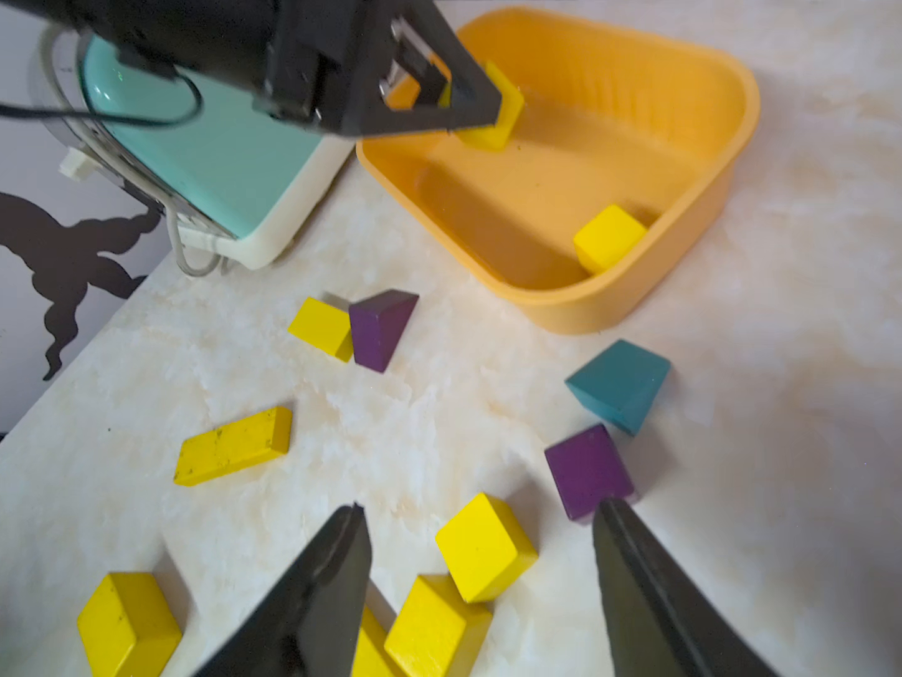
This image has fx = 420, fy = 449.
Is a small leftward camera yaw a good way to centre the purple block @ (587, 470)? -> no
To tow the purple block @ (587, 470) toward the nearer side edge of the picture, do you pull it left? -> no
